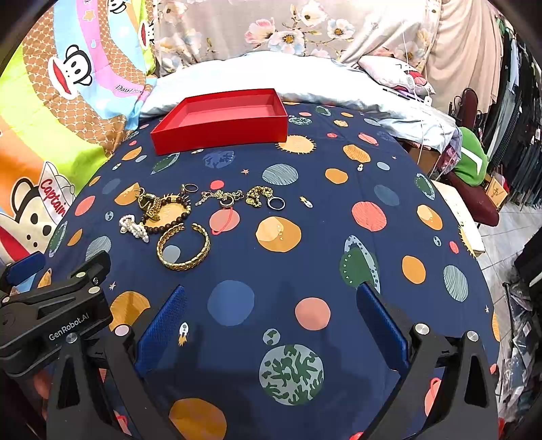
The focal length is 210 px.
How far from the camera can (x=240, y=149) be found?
1.088 ft

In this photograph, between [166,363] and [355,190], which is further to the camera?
[355,190]

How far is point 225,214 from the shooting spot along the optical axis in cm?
24.1

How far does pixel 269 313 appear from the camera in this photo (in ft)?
0.552

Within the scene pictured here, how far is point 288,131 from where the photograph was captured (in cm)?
38.0

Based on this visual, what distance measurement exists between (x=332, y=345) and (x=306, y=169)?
0.235 metres

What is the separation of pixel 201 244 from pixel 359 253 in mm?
167

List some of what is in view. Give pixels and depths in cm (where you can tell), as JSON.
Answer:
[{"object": "thin chain", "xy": [220, 196]}, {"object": "pale pillow", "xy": [271, 78], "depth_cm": 62.7}, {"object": "white pearl bracelet", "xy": [133, 228]}, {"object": "dark bead bracelet", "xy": [169, 211]}, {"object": "empty red box", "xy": [220, 120]}, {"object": "gold cuff bracelet", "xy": [184, 249]}]

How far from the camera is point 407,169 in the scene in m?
0.319

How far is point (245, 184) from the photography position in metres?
0.275

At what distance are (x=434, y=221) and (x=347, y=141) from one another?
221 millimetres

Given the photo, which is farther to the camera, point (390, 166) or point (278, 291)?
point (390, 166)

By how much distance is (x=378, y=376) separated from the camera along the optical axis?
126 millimetres

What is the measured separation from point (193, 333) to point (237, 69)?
110.4 cm

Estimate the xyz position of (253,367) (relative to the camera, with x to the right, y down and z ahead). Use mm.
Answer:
(-14, 109, 138)

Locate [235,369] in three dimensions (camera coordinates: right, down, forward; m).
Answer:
(-0.029, 0.111, 0.136)

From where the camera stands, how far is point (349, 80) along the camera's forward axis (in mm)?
748

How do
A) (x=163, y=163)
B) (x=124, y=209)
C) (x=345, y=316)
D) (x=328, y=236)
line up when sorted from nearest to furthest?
1. (x=345, y=316)
2. (x=328, y=236)
3. (x=124, y=209)
4. (x=163, y=163)
